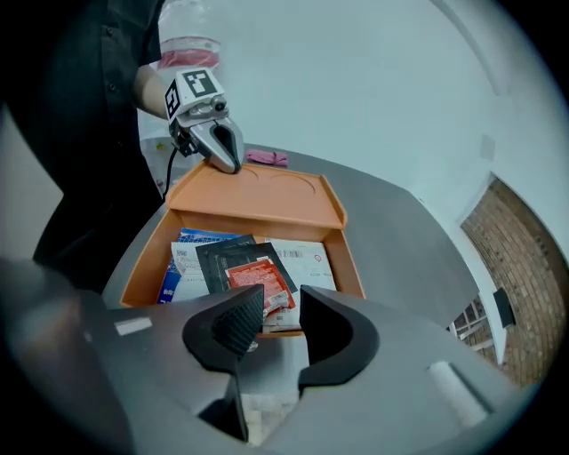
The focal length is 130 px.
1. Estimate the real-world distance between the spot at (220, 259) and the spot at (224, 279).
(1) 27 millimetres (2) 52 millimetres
1
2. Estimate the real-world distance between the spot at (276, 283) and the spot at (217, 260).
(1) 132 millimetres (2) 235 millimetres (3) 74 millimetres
3
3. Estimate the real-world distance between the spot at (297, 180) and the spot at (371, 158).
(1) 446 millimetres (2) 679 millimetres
2
